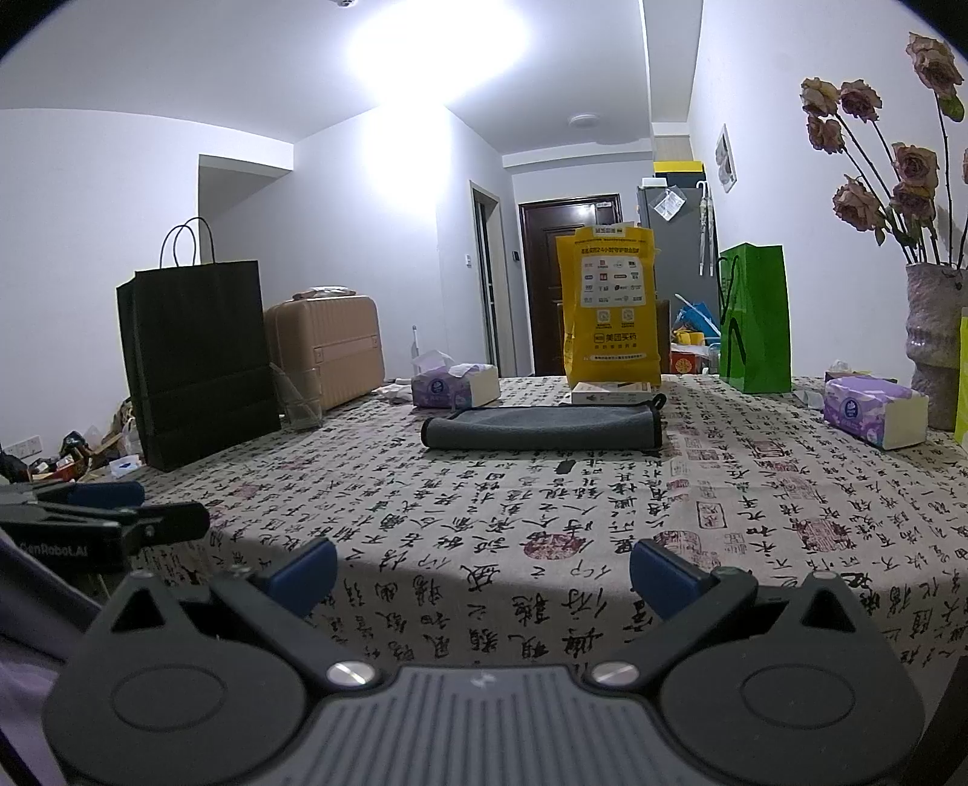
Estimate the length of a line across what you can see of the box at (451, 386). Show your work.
Actual size ≈ 16.1 cm
Opposite edges: (411, 386), (499, 386)
Size in the image = 499 - 411 = 88 px
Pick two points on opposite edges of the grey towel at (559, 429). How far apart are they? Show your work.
Actual size ≈ 28.8 cm
Opposite edges: (422, 440), (660, 422)
Size in the image = √((660 - 422)² + (440 - 422)²) = 239 px
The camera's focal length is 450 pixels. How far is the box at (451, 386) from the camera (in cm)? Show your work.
Distance from the camera = focal length × actual size / size in the image = 450 × 16.1 / 88 = 82.3 cm
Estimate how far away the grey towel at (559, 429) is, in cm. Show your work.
Distance from the camera = focal length × actual size / size in the image = 450 × 28.8 / 239 = 54.2 cm
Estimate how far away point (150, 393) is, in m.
0.550
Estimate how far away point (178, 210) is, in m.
2.225
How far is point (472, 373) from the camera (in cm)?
76.7
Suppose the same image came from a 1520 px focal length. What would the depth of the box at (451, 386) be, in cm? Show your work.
Distance from the camera = focal length × actual size / size in the image = 1520 × 16.1 / 88 = 278.1 cm
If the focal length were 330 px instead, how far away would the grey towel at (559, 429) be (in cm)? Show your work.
Distance from the camera = focal length × actual size / size in the image = 330 × 28.8 / 239 = 39.8 cm
